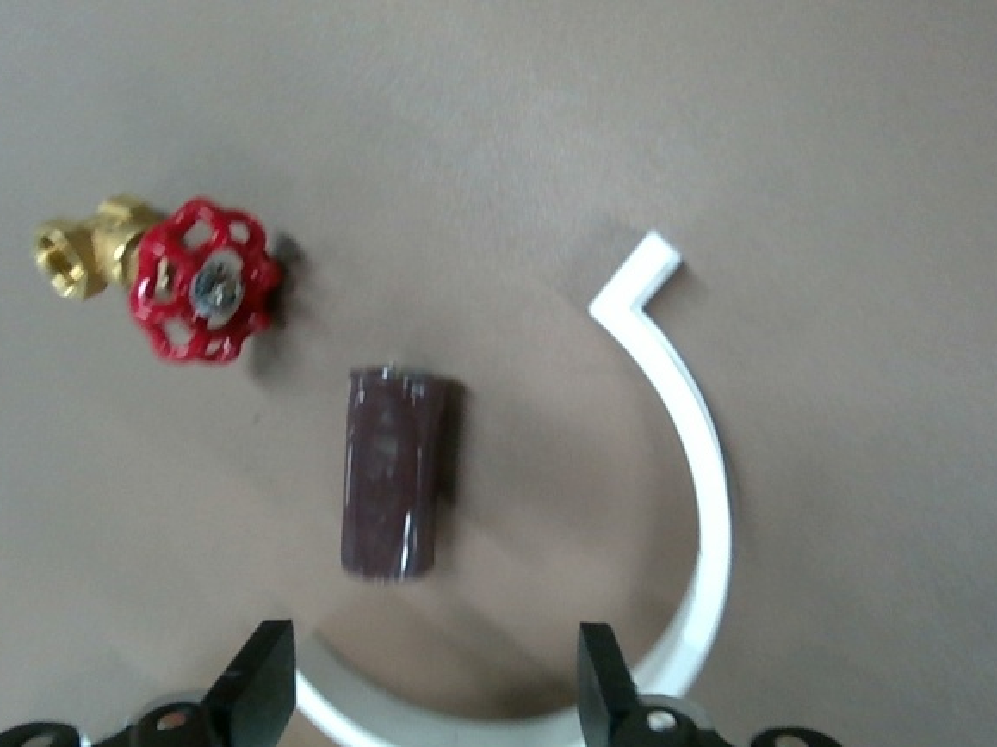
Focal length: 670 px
Wiping the photo from its left edge toward its right edge, which gets reached sooner, the red handwheel or the dark brown cylindrical electrolytic capacitor?
the red handwheel
Compared with the red handwheel, which side edge of the frame is the dark brown cylindrical electrolytic capacitor farther from, right or left?
left
If you slide a card upward over the picture from the bottom, which of the red handwheel or the dark brown cylindrical electrolytic capacitor disappears later?
the red handwheel
